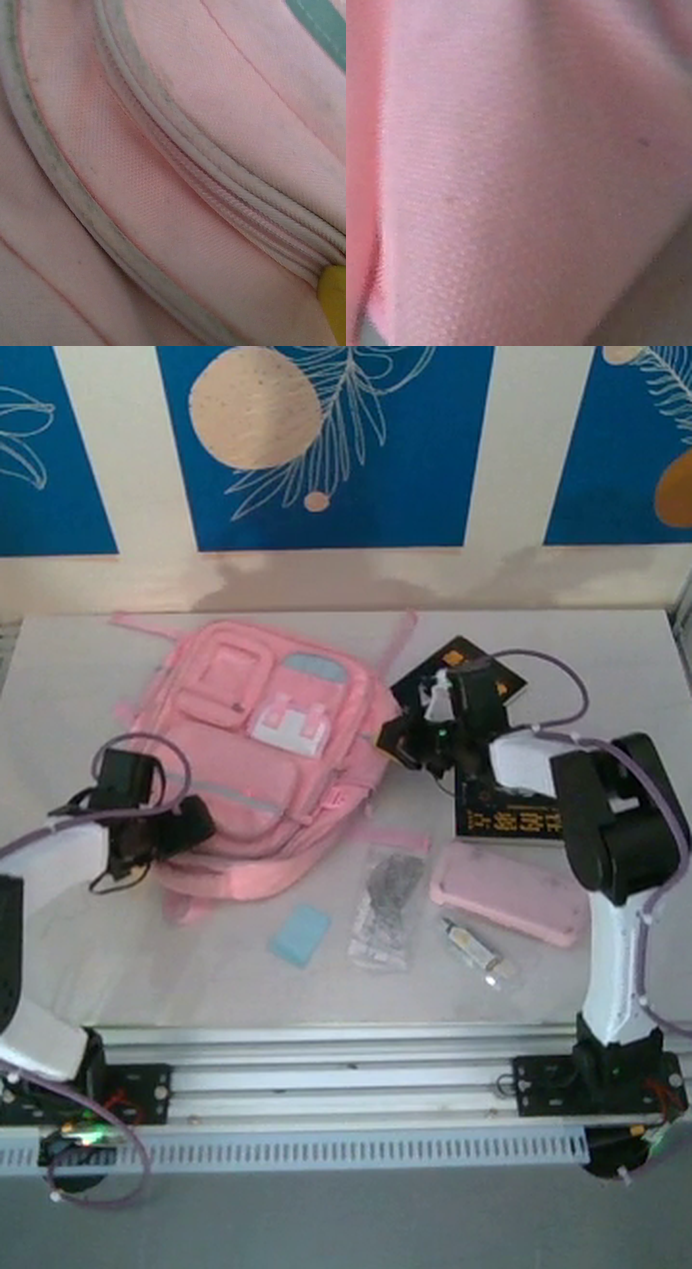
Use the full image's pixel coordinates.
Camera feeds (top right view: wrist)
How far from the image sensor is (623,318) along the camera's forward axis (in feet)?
0.415

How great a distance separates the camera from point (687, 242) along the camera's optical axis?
11.8 centimetres

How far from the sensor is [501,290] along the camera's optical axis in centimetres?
6.6

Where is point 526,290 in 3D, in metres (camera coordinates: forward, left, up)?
(0.067, -0.001, -0.013)

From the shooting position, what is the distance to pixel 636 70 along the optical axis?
0.254 feet

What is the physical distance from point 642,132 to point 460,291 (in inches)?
1.20

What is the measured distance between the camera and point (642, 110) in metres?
0.078

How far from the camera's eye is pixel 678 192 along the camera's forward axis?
0.083 m

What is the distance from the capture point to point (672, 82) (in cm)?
7.9

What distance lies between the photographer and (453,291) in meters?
0.065

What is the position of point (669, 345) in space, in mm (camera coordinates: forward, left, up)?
(119, -28, -33)

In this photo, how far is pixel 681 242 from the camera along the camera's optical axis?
0.391ft

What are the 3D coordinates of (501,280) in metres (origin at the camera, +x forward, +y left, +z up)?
(0.066, 0.002, -0.012)
